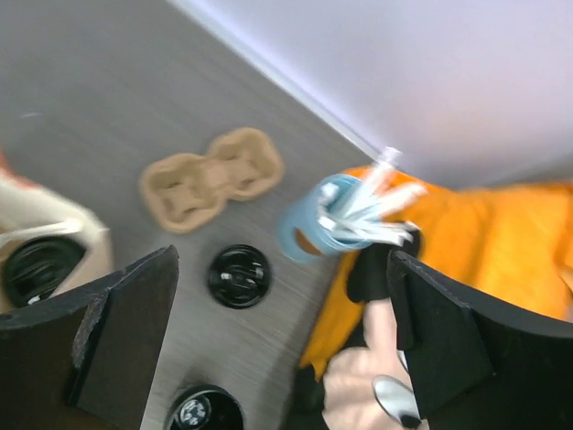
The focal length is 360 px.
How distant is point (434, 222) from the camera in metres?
0.517

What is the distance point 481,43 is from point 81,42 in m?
0.614

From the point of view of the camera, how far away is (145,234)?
539 millimetres

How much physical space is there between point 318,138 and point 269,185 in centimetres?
19.8

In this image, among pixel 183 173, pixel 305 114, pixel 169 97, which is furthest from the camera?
pixel 305 114

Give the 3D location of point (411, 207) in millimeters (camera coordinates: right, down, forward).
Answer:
(202, -13, 578)

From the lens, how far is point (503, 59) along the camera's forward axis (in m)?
0.506

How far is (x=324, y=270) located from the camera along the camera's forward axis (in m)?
0.639

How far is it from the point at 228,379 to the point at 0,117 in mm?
499

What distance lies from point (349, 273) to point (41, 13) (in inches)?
25.20

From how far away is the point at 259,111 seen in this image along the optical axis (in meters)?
0.671

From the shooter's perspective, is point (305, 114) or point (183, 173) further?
point (305, 114)

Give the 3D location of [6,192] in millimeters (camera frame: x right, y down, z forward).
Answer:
(-242, -19, 307)

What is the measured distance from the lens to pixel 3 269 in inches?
14.25

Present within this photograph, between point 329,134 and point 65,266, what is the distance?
0.515m

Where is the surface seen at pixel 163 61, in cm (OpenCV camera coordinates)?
(-21.5, -26.8, 62.1)

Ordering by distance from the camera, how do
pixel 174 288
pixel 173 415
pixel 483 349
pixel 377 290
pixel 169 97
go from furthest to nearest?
pixel 169 97
pixel 377 290
pixel 173 415
pixel 174 288
pixel 483 349

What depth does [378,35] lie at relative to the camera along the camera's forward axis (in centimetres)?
56.7

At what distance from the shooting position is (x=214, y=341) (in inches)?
21.20

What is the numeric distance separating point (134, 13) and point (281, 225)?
0.455 m

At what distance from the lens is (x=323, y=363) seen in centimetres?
49.1

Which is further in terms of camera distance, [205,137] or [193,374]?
[205,137]

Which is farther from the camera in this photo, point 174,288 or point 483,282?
point 483,282
